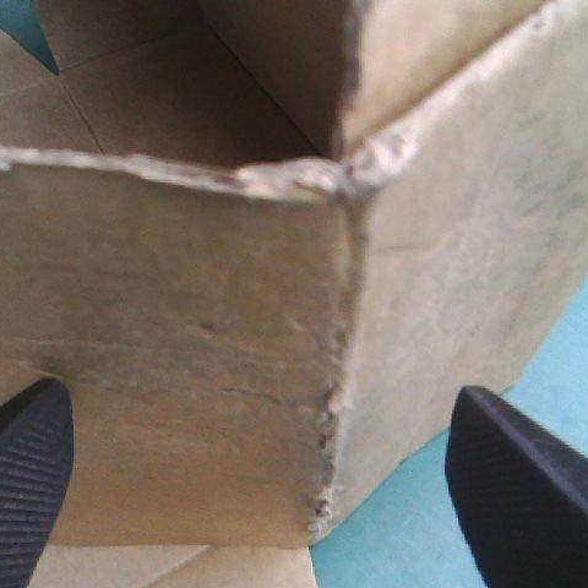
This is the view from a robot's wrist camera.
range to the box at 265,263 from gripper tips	4.5 cm
